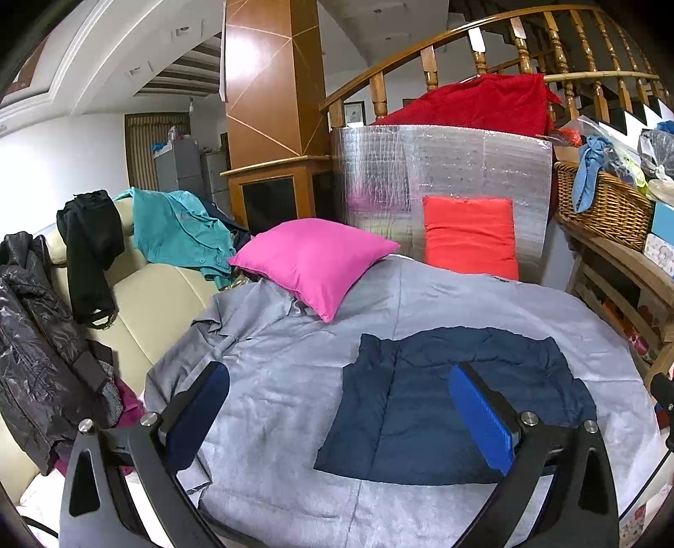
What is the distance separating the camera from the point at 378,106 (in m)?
0.957

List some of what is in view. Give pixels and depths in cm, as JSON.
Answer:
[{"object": "dark navy garment", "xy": [414, 400], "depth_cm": 35.7}, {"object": "orange-red pillow", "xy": [470, 236], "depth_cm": 91.0}, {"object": "silver foil panel", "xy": [442, 169], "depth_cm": 95.7}, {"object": "pink pillow", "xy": [316, 261], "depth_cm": 66.7}, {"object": "grey sheet", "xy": [295, 380], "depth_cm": 50.2}, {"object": "cream sofa", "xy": [139, 295], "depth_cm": 54.7}]

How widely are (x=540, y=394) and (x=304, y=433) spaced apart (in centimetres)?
40.9

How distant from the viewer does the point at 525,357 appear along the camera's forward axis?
0.388 metres

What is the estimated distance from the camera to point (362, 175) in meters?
1.082

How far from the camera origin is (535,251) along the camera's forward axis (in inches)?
36.46

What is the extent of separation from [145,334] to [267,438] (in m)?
0.410

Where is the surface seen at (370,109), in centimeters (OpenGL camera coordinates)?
(58.1, 308.2, -364.2)

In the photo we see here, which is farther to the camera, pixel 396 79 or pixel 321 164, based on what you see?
pixel 396 79

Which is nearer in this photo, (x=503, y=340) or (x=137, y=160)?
(x=503, y=340)

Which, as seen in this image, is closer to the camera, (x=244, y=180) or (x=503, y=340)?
(x=503, y=340)

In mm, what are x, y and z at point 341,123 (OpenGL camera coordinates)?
(18, 787, -1046)

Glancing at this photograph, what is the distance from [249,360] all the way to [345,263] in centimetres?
35.4

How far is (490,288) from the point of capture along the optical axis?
74.0 centimetres

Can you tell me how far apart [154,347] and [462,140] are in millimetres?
1295

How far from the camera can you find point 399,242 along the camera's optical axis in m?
1.184

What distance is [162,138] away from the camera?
127.15 inches

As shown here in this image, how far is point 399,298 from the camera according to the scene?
2.427ft
